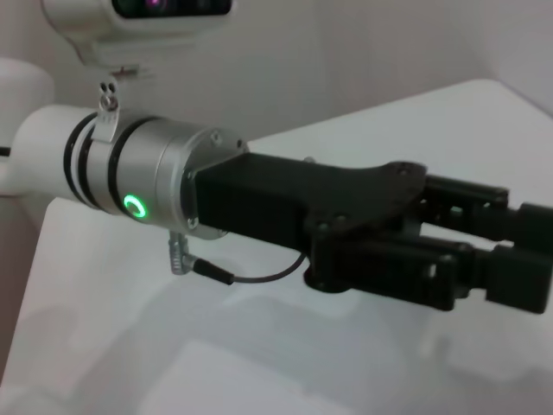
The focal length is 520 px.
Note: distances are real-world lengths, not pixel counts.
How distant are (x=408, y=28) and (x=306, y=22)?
1.724ft

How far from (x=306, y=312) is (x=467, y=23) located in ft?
1.585

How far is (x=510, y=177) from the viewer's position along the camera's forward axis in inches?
19.95

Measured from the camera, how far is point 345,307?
41.9 centimetres

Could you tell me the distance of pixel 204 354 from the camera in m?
0.409

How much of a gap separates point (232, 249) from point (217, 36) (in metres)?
0.933

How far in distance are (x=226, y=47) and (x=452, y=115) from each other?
33.15 inches

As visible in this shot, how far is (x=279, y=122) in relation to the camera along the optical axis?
1516mm

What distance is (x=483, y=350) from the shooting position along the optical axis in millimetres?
366

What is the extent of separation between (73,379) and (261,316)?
0.506 ft

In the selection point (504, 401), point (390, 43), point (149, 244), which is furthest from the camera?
point (390, 43)

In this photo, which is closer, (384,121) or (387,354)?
(387,354)

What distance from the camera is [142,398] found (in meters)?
0.389

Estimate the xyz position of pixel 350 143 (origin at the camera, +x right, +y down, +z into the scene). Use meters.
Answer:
(0.079, -0.076, 0.610)

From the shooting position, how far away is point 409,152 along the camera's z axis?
0.573 m

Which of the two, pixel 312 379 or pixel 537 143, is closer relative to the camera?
pixel 312 379

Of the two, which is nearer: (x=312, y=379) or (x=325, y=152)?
(x=312, y=379)

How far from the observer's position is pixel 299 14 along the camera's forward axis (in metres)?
1.324

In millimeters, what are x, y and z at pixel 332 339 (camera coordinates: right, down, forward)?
(38, 99, 397)

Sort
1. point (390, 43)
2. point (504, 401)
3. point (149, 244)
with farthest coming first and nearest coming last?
point (390, 43)
point (149, 244)
point (504, 401)

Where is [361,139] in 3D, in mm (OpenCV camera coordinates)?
(93, -81, 612)

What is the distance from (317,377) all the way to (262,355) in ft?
0.156

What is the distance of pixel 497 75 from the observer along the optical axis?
0.668 meters
